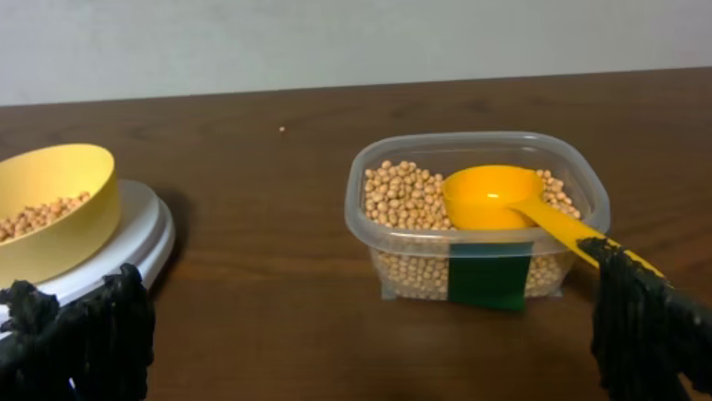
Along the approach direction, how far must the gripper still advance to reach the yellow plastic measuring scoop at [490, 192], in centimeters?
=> 19.6 cm
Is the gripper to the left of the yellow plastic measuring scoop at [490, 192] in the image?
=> yes
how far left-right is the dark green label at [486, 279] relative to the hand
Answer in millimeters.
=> 73 mm right
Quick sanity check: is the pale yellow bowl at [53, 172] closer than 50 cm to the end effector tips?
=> yes
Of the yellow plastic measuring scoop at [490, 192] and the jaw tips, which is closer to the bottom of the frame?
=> the jaw tips
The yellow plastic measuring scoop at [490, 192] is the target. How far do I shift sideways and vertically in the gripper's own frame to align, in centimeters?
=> 8.7 cm right, 8.2 cm down
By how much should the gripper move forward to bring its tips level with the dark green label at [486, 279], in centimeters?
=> 13.8 cm
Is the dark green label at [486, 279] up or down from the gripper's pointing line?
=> down
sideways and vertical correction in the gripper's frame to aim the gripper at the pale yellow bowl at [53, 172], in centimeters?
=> 24.8 cm left, 9.2 cm down
